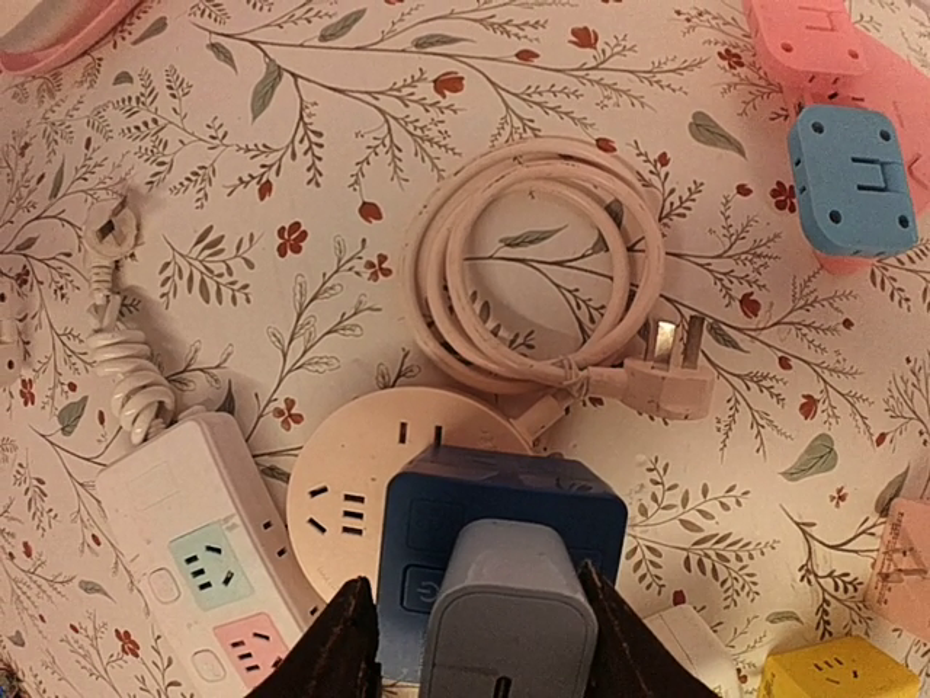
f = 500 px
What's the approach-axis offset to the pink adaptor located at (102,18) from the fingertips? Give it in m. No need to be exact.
~0.22 metres.
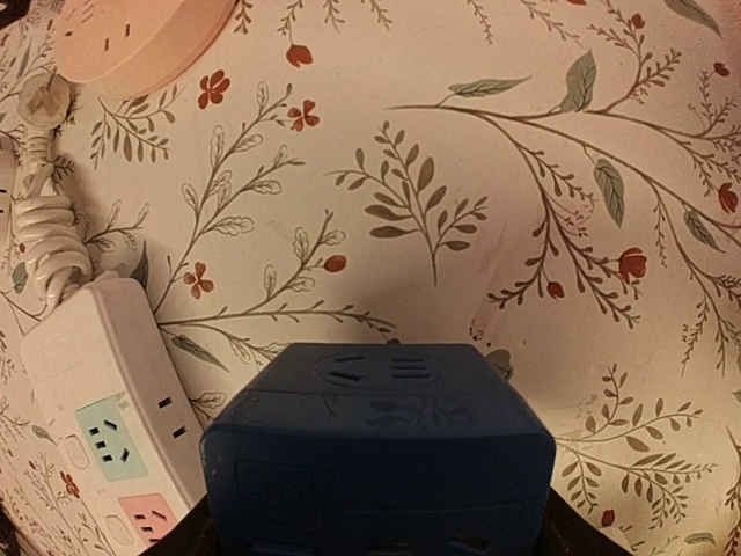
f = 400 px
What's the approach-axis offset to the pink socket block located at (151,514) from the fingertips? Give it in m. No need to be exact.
~0.01 metres.
